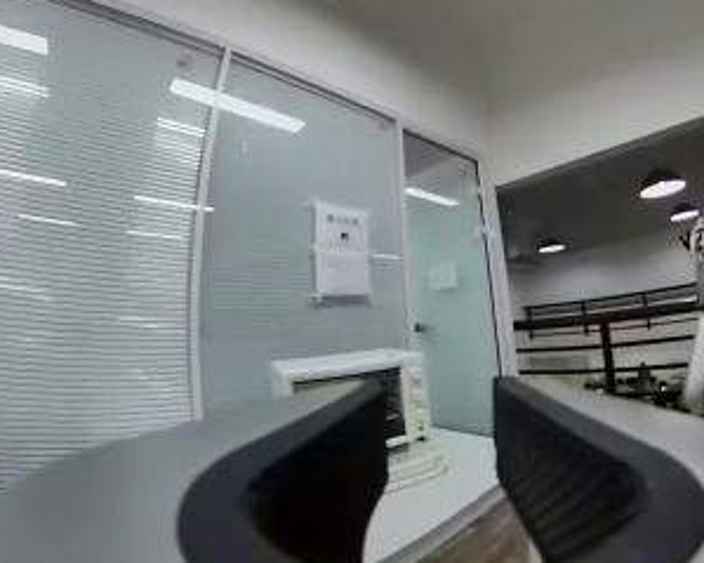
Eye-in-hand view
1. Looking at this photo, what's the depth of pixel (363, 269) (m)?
Approximately 1.806 meters.
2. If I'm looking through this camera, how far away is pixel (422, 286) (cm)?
Roughly 227.4 centimeters.
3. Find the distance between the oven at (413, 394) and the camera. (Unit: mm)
Estimated at 1024 millimeters.
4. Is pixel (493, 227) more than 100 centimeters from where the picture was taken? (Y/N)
Y
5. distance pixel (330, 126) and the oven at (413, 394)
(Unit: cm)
Around 140.4 centimeters.
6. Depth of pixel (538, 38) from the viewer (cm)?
It's 220.2 centimeters away.
